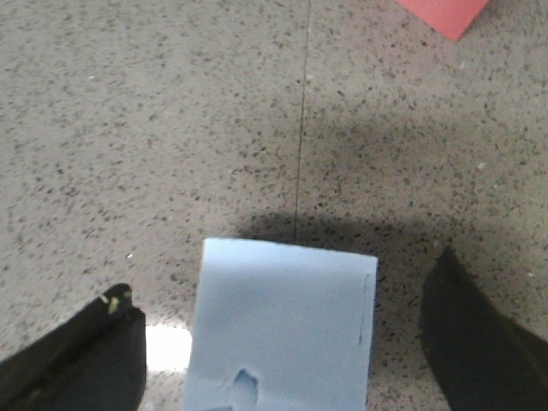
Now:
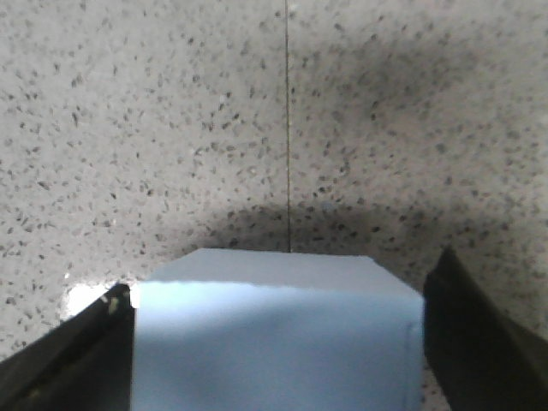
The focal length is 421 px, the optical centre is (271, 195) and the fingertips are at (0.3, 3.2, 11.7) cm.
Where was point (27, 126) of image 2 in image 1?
[115, 145]
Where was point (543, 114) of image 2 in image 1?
[480, 162]
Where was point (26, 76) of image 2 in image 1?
[118, 110]
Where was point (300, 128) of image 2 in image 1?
[308, 160]
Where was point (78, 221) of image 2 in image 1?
[144, 215]
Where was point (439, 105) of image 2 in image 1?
[407, 151]
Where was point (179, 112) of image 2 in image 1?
[223, 143]
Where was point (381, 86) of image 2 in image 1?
[366, 135]
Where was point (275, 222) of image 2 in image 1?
[285, 225]
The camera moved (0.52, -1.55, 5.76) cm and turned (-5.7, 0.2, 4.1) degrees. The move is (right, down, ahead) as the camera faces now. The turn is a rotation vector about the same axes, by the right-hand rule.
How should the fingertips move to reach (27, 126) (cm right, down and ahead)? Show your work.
Same point in image 1: (115, 145)
Lens distortion: small
Without the rotation = (115, 145) rotated by (5.7, -0.2, -4.1) degrees = (106, 113)
Shift in x = 106 - 27 = 79 px
Pixels from centre = 106 - 271 = -165 px
Depth = (focal length × move right - pixels from centre × move ahead) / shift = (421 × 0.52 - (-165) × 5.76) / 79 = (218.92 - (-950.4)) / 79 = 1169.32 / 79 = 14.8 cm
Right of the camera = (x - centre x) × depth / focal length = (27 - 271) × 14.8 / 421 = -8.6 cm
Down from the camera = (y - centre y) × depth / focal length = (126 - 195) × 14.8 / 421 = -2.4 cm
Offset = (right, down, depth) - fingertips = (-8.6, -2.4, 14.8) - (0.3, 3.2, 11.7) = (-8.9, -5.6, 3.1) cm
If I closed now, would that point be between the fingertips? no
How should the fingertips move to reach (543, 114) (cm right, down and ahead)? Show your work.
Same point in image 1: (480, 162)
Lens distortion: small
Without the rotation = (480, 162) rotated by (5.7, -0.2, -4.1) degrees = (477, 104)
Shift in x = 477 - 543 = -66 px
Pixels from centre = 477 - 271 = 206 px
Depth = (focal length × move right - pixels from centre × move ahead) / shift = (421 × 0.52 - 206 × 5.76) / (-66) = (218.92 - 1186.56) / (-66) = -967.64 / (-66) = 14.7 cm
Right of the camera = (x - centre x) × depth / focal length = (543 - 271) × 14.7 / 421 = 9.5 cm
Down from the camera = (y - centre y) × depth / focal length = (114 - 195) × 14.7 / 421 = -2.8 cm
Offset = (right, down, depth) - fingertips = (9.5, -2.8, 14.7) - (0.3, 3.2, 11.7) = (9.2, -6.0, 3.0) cm
If I closed now, would that point be between the fingertips? no
